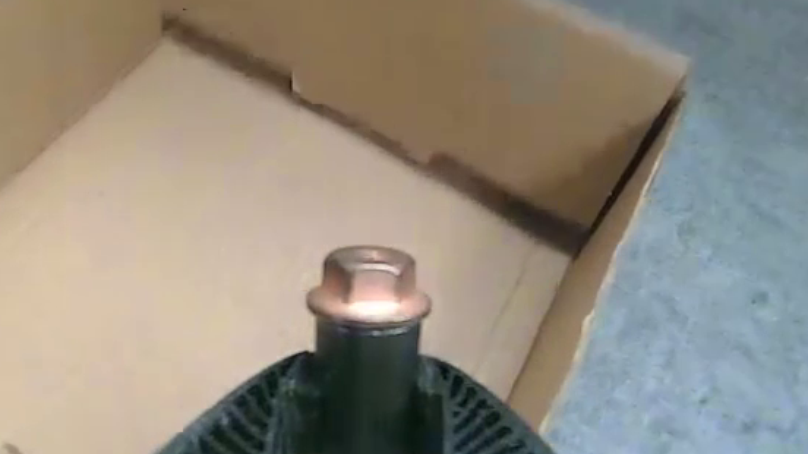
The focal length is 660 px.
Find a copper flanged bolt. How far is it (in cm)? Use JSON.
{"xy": [368, 289], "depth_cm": 10.7}
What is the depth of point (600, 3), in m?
0.242
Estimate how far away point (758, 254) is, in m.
0.201
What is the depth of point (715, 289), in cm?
19.5
